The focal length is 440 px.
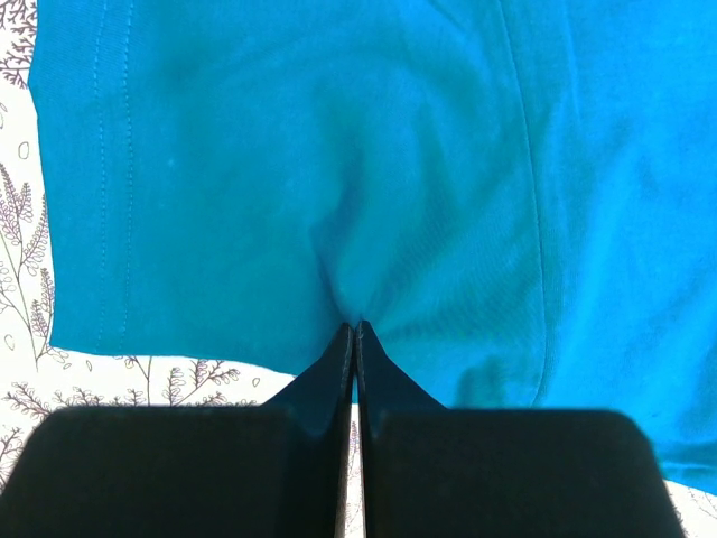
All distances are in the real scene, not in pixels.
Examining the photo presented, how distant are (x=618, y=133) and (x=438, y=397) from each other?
10.2cm

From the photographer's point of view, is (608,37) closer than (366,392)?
No

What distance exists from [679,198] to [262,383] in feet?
0.49

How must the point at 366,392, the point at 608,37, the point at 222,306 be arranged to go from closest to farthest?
1. the point at 366,392
2. the point at 608,37
3. the point at 222,306

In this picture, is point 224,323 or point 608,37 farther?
point 224,323

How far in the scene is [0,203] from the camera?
0.13 m

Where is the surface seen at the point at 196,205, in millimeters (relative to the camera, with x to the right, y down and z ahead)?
(-49, -21, 134)

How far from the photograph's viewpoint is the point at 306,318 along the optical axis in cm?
14.8

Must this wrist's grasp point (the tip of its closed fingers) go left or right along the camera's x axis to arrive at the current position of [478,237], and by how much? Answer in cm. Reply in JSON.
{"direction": "right", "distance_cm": 3.8}

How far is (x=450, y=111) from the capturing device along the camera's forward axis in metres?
0.12

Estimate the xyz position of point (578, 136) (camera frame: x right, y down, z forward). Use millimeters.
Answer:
(62, -39, 124)

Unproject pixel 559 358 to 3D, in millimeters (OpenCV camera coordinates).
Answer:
(69, 29, 150)

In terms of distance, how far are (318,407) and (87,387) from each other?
0.417 ft

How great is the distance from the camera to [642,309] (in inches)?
5.75

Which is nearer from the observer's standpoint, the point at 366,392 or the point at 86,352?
the point at 366,392

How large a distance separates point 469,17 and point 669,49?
5.4 centimetres

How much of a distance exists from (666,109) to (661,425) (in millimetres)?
115

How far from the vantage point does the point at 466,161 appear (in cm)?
12.7

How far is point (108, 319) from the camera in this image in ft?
0.49

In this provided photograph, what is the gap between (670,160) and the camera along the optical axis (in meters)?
0.13

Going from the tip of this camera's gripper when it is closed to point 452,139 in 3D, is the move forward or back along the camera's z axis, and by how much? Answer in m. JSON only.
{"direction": "back", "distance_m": 0.024}

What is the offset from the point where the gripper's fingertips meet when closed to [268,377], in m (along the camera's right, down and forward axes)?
(-0.032, 0.018, 0.011)

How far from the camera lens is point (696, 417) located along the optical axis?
16.2 centimetres

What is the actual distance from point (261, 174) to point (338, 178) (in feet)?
0.07

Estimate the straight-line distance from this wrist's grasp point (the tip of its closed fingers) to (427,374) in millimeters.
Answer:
31

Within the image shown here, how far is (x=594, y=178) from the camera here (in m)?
0.13

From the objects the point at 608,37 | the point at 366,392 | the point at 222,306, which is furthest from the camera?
the point at 222,306
